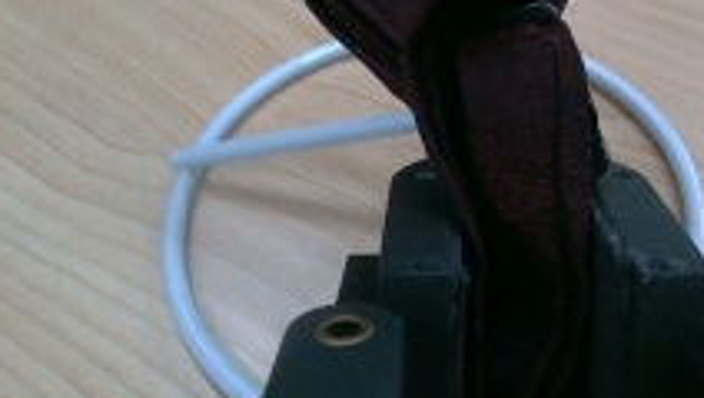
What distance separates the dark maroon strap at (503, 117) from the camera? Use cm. Roughly 8.6 cm
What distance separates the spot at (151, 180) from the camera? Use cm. Roughly 20.4 cm
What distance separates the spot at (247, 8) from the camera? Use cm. Roughly 24.8 cm
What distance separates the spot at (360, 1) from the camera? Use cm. Roughly 10.0 cm
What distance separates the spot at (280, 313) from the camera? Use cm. Roughly 17.3 cm
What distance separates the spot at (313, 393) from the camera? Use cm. Roughly 6.4 cm
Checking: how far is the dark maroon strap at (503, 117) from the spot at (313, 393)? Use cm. Roughly 4.1 cm
